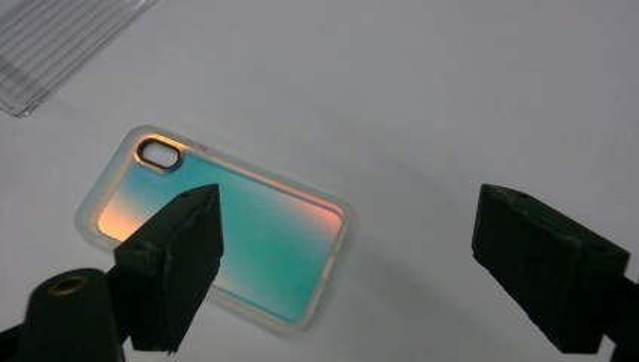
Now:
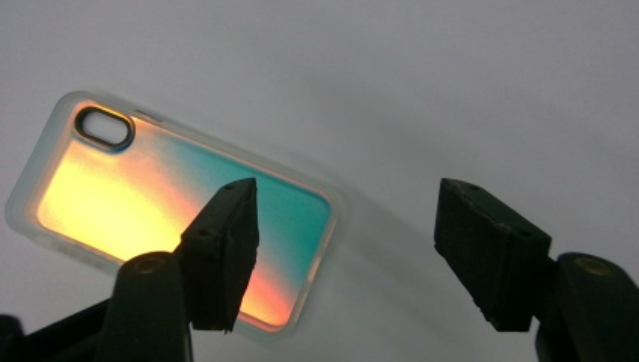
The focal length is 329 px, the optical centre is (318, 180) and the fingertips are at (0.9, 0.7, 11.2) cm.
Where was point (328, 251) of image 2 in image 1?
[340, 254]
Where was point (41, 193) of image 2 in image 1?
[103, 206]
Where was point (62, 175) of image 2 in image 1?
[121, 191]
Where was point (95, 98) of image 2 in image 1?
[156, 131]
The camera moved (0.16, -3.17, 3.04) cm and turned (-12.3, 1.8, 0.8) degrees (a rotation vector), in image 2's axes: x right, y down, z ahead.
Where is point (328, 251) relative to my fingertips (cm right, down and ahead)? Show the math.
Same point in image 1: (340, 254)
Lens distortion: small
Without the rotation = (340, 254) rotated by (12.3, -1.8, -0.8) degrees = (330, 182)
Parallax in y = 182 − 251 = -69 px
Pixels from centre = 182 − 180 = 2 px
Depth = (focal length × move down − pixels from centre × move ahead) / parallax = (329 × (-3.17) − 2 × 3.04) / (-69) = (-1042.93 − 6.08) / (-69) = -1049.01 / (-69) = 15.2 cm
Right of the camera = (x − centre x) × depth / focal length = (328 − 318) × 15.2 / 329 = 0.5 cm
Down from the camera = (y − centre y) × depth / focal length = (251 − 180) × 15.2 / 329 = 3.3 cm
From the fingertips = (right, down, depth) − fingertips = (0.5, 3.3, 15.2) − (0.9, 0.7, 11.2) = (-0.4, 2.6, 4.0) cm
Would the fingertips close on that exact spot? no
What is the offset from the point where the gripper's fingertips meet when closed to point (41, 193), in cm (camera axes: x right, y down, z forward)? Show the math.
Same point in image 1: (103, 206)
Lens distortion: small
Without the rotation = (103, 206) rotated by (12.3, -1.8, -0.8) degrees = (87, 138)
Parallax in y = 138 − 193 = -55 px
Pixels from centre = 138 − 180 = -42 px
Depth = (focal length × move down − pixels from centre × move ahead) / parallax = (329 × (-3.17) − (-42) × 3.04) / (-55) = (-1042.93 − (-127.68)) / (-55) = -915.25 / (-55) = 16.6 cm
Right of the camera ≈ -14.2 cm
Down from the camera ≈ 0.7 cm
From the fingertips = (right, down, depth) − fingertips = (-14.2, 0.7, 16.6) − (0.9, 0.7, 11.2) = (-15.1, 0.0, 5.4) cm
Would the fingertips close on that exact spot? no
